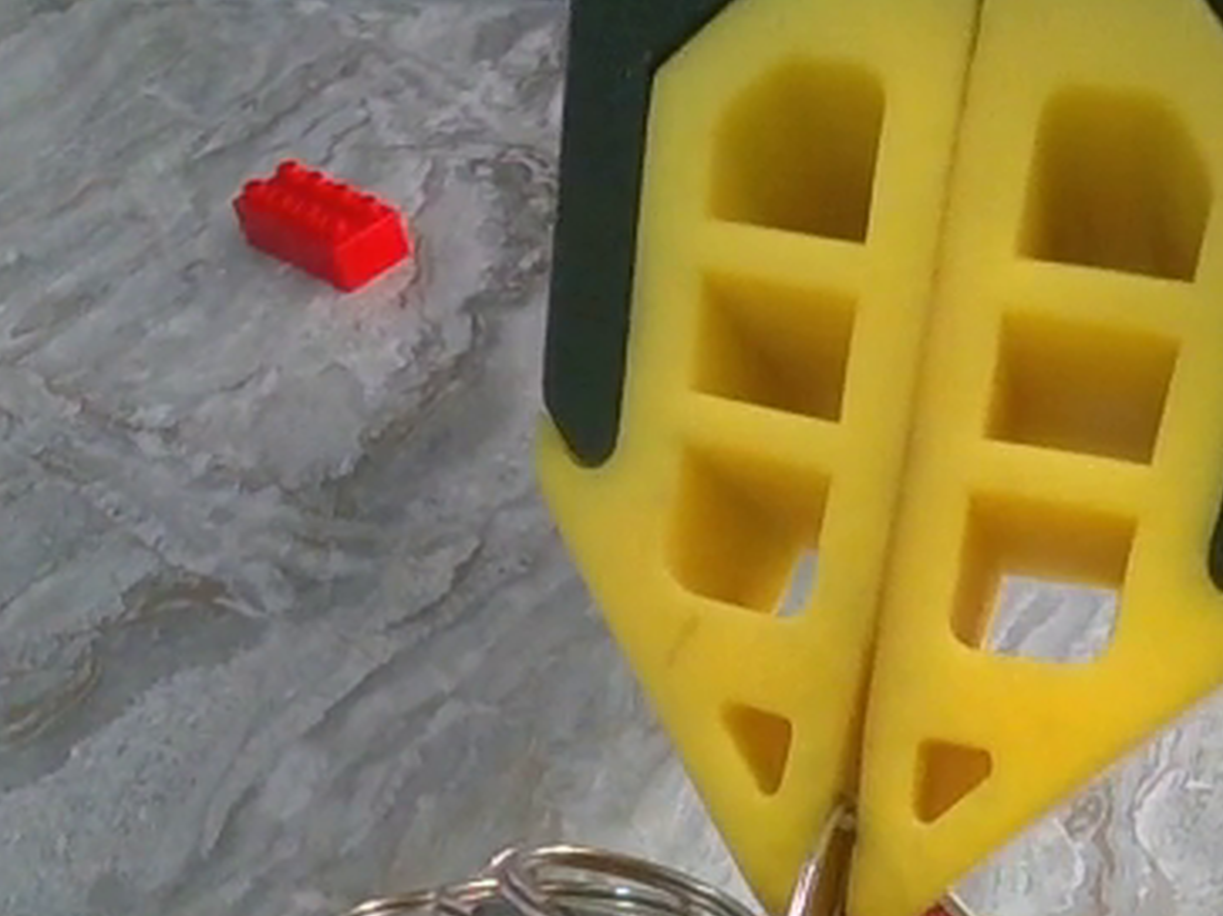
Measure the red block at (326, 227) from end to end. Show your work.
Physical size ≈ 6.9 cm
Edges: (244, 187), (401, 265)
Size in pixels = √((401 − 244)² + (265 − 187)²) = 175 px
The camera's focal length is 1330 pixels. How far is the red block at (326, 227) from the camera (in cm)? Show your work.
Distance = focal length × physical size ÷ size in pixels = 1330 × 6.9 ÷ 175 = 52.4 cm
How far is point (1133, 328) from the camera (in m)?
0.080
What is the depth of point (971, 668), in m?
0.086
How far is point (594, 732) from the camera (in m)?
0.349
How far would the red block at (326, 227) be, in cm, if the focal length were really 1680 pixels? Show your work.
Distance = focal length × physical size ÷ size in pixels = 1680 × 6.9 ÷ 175 = 66.2 cm
